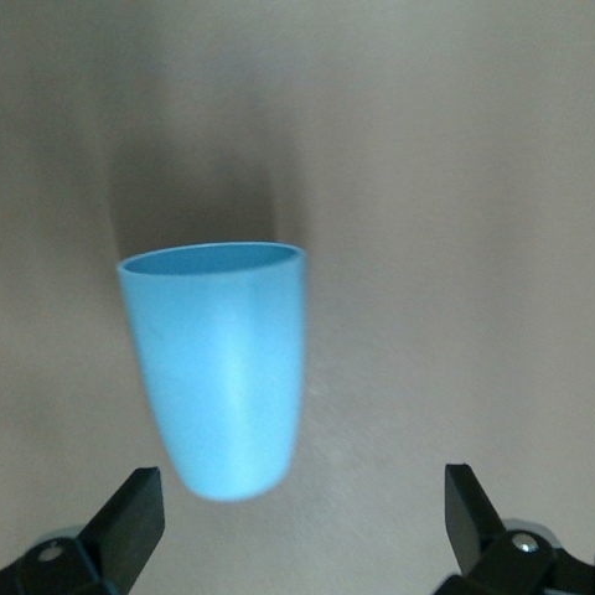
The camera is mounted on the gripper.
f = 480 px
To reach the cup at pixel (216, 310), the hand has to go left.
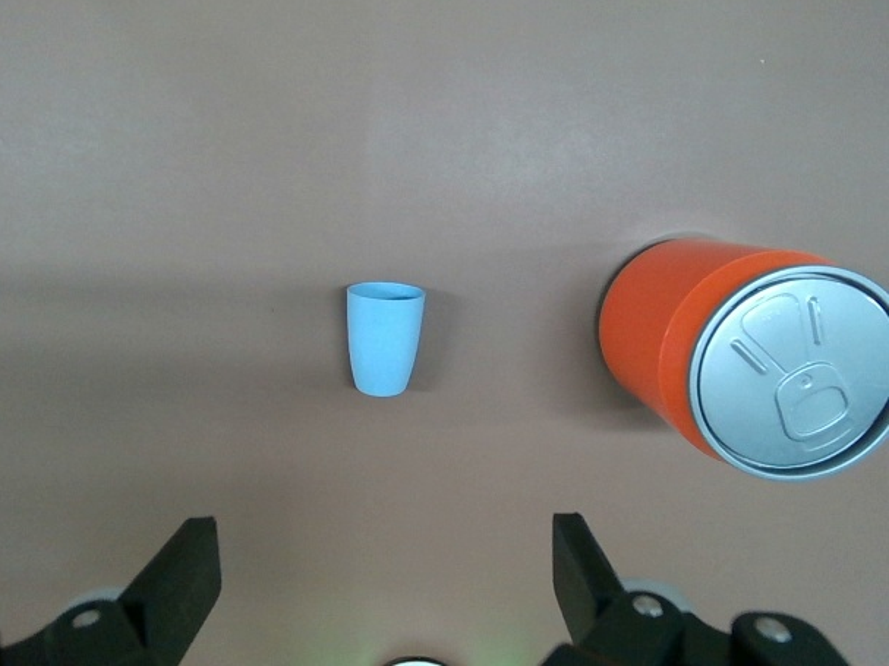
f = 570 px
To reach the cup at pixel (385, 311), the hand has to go left.
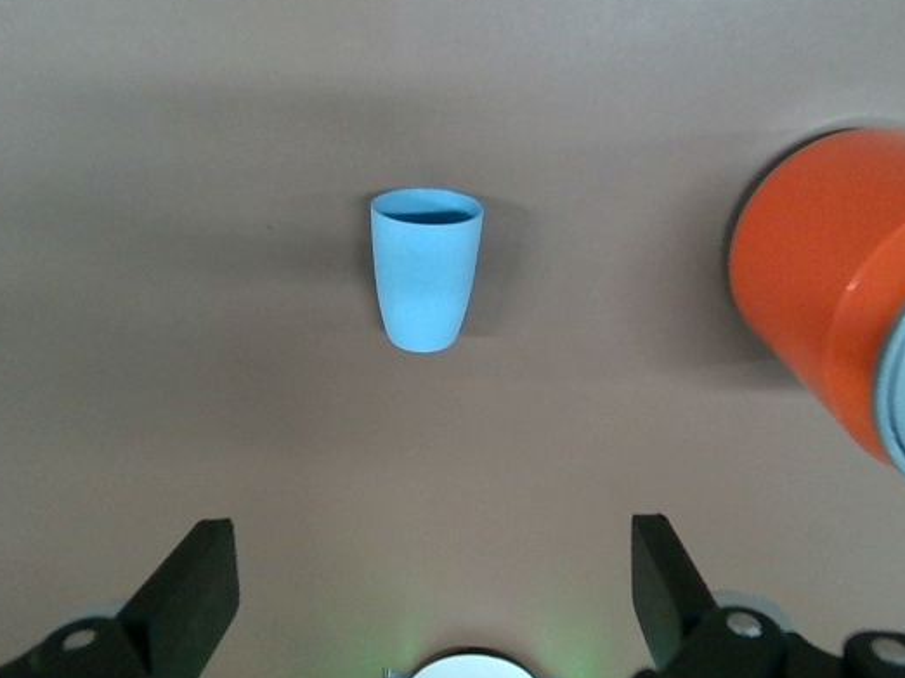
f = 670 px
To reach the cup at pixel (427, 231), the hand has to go left.
